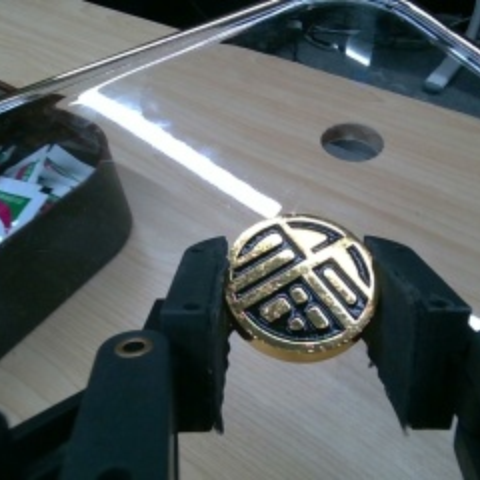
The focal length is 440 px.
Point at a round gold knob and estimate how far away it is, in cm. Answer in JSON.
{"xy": [301, 283], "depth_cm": 9.1}
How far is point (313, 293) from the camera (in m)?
0.09
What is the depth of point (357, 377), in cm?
22.4
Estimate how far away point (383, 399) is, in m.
0.22
